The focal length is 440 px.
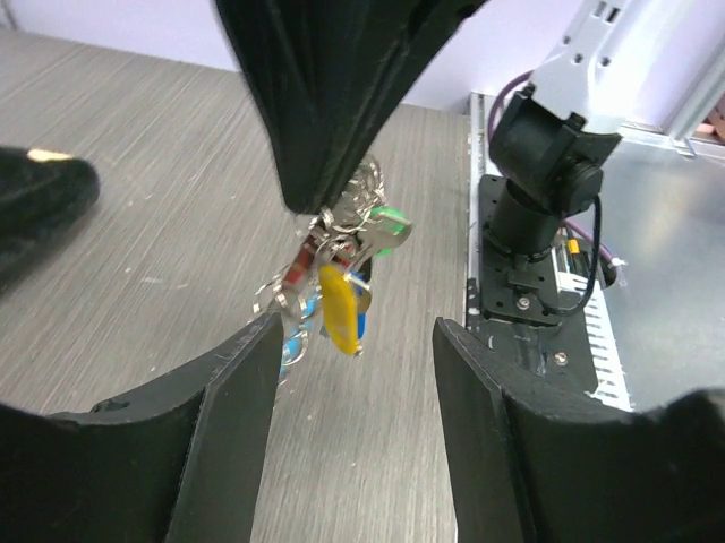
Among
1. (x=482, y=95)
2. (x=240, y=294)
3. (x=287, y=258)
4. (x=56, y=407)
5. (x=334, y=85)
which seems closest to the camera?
(x=334, y=85)

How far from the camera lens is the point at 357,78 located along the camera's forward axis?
12.1 centimetres

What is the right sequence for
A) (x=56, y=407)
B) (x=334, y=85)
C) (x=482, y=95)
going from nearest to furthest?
(x=334, y=85) → (x=56, y=407) → (x=482, y=95)

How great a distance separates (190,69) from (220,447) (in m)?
0.655

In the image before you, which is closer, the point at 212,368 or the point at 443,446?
the point at 212,368

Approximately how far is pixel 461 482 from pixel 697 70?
2.298ft

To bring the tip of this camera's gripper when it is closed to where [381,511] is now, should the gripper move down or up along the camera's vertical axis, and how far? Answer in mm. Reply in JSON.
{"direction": "down", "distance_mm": 132}

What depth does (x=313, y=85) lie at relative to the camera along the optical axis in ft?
0.434

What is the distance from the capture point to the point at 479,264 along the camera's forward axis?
41.8 centimetres

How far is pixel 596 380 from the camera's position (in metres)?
0.350

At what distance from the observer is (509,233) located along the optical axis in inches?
16.06

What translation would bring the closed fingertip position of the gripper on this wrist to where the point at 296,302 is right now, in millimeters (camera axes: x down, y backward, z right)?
(-6, -15, -22)

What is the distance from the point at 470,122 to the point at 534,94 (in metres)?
0.280

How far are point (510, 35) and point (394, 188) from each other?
298 millimetres

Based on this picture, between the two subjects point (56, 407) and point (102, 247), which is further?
point (102, 247)

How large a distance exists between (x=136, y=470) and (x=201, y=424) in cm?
2.1

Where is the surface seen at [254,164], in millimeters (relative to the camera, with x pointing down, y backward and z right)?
(-121, -492, -120)

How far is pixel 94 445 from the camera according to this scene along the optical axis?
4.8 centimetres

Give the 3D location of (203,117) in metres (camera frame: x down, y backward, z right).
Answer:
(-0.192, -0.542, -0.196)

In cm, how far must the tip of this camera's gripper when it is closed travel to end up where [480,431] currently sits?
6.6

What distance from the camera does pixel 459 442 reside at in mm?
111

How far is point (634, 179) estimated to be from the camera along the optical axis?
0.551 metres

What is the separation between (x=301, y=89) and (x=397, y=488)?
25.0 centimetres

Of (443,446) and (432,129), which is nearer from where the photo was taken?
(443,446)

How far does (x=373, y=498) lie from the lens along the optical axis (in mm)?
280

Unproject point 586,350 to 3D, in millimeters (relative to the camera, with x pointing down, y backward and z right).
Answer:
(64, -369, 187)

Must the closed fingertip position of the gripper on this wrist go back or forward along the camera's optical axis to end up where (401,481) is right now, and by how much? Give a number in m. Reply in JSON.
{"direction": "forward", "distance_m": 0.139}
